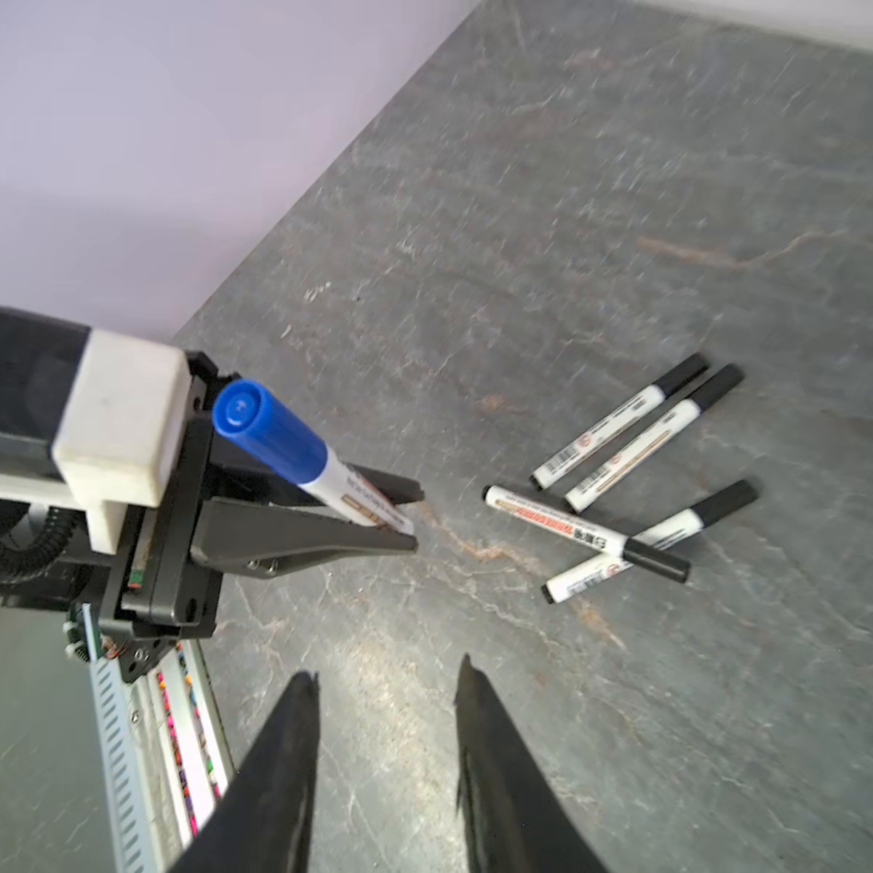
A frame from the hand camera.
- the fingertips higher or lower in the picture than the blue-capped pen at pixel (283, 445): lower
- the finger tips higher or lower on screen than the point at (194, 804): higher
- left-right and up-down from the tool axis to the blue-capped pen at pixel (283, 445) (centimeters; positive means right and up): -2, 3
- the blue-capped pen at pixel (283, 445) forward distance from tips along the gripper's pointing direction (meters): 0.04
